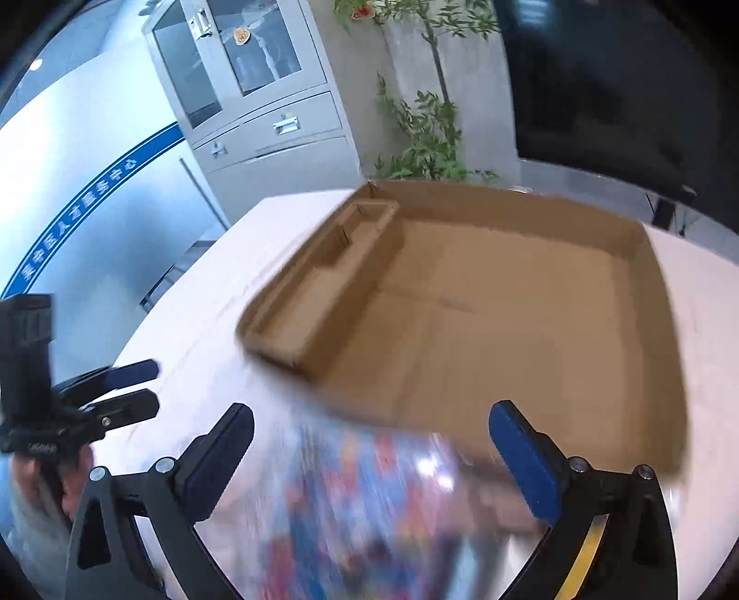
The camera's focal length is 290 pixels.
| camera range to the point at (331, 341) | 0.32 metres |
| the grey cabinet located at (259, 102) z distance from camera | 0.64 metres |
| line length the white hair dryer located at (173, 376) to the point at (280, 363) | white hair dryer not visible |
